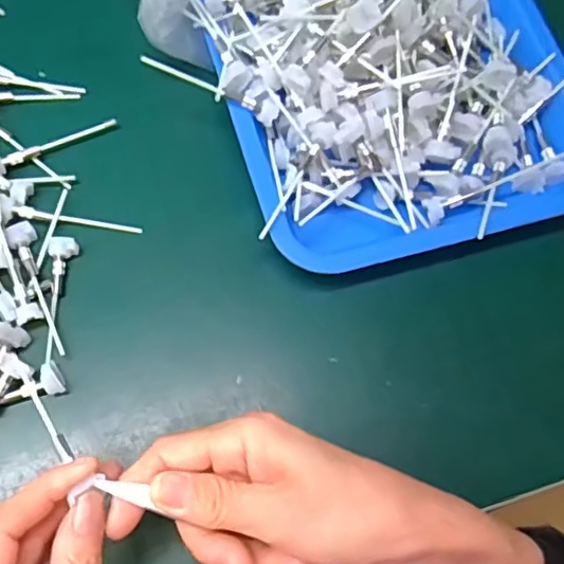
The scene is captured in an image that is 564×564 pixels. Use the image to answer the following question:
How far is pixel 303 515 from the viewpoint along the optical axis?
0.244 metres

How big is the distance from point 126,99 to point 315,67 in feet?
0.434

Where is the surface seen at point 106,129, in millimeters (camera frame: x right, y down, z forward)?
(-120, -104, 418)

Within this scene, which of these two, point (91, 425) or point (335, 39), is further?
point (335, 39)

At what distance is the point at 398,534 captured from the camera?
0.240 meters

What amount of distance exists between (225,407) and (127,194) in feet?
0.511

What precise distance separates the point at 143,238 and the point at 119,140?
7.5cm

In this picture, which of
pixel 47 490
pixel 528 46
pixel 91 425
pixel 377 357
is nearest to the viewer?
pixel 47 490

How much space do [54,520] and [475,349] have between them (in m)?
0.268

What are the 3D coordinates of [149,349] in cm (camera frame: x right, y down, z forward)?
(-8.1, 4.1, 37.0)

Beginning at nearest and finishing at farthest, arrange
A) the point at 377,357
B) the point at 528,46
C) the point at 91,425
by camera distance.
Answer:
1. the point at 91,425
2. the point at 377,357
3. the point at 528,46

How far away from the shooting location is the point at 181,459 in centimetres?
26.1

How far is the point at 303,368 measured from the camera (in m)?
0.375

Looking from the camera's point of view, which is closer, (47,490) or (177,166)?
(47,490)

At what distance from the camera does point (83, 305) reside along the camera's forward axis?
376 mm

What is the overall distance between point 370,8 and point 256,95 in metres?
0.082

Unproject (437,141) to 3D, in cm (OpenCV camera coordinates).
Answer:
(9.6, -8.7, 40.5)

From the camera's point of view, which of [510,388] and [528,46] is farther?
[528,46]

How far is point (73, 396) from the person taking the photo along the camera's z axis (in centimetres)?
35.3

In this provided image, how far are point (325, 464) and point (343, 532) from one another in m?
0.027

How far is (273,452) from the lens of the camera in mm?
257

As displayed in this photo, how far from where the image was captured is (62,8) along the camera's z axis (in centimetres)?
45.0

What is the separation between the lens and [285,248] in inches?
14.69
